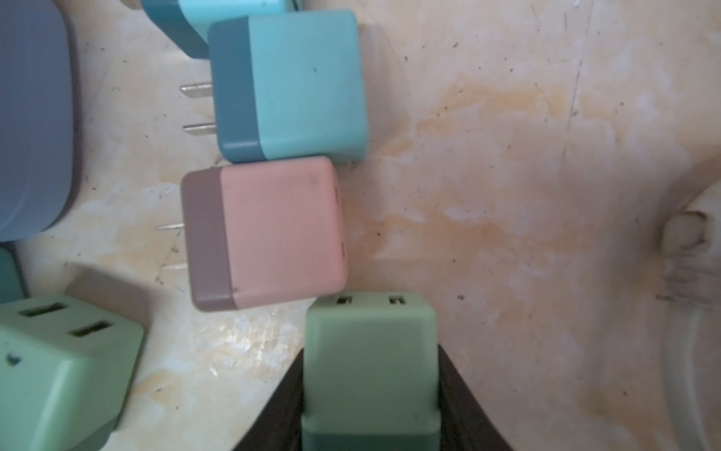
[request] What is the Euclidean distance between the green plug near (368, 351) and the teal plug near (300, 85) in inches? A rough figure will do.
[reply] 3in
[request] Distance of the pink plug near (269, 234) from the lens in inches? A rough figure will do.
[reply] 3in
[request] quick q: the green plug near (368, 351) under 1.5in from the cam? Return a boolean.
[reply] False
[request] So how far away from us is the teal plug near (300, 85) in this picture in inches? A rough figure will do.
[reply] 3in
